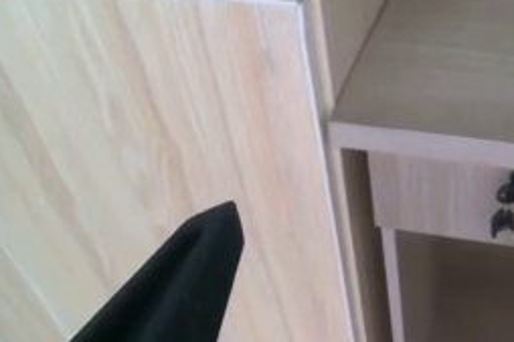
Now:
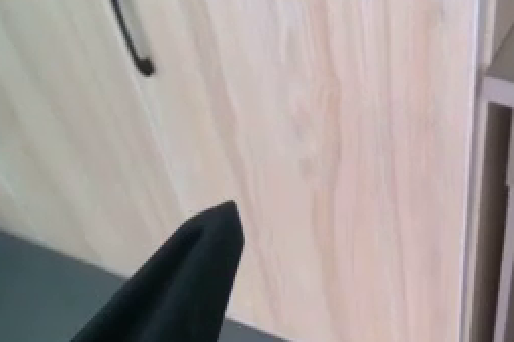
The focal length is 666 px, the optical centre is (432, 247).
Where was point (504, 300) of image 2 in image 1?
[400, 336]
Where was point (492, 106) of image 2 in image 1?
[344, 150]
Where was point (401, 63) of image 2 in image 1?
[238, 118]
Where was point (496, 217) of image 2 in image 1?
[376, 255]
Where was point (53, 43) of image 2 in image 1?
out of view
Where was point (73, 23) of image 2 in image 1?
out of view
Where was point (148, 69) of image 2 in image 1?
out of view
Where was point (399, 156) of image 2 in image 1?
[258, 212]
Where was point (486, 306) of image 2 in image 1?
out of view
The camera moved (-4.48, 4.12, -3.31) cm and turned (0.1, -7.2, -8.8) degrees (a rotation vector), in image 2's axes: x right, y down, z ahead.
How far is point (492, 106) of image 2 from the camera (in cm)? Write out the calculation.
Match in image 1: (344, 150)
Lens distortion: small
Without the rotation = (344, 150) rotated by (-0.1, 7.2, 8.8) degrees = (444, 146)
Parallax in x = 444 − 492 = -48 px
Pixels from centre = 444 − 432 = 12 px
Depth = (focal length × move right − pixels from centre × move ahead) / parallax = (666 × (-4.48) − 12 × (-3.31)) / (-48) = (-2983.68 − (-39.72)) / (-48) = -2943.96 / (-48) = 61.3 cm
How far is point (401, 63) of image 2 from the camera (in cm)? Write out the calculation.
Match in image 1: (238, 118)
Lens distortion: small
Without the rotation = (238, 118) rotated by (-0.1, 7.2, 8.8) degrees = (347, 101)
Parallax in x = 347 − 401 = -54 px
Pixels from centre = 347 − 432 = -85 px
Depth = (focal length × move right − pixels from centre × move ahead) / parallax = (666 × (-4.48) − (-85) × (-3.31)) / (-54) = (-2983.68 − 281.35) / (-54) = -3265.03 / (-54) = 60.5 cm
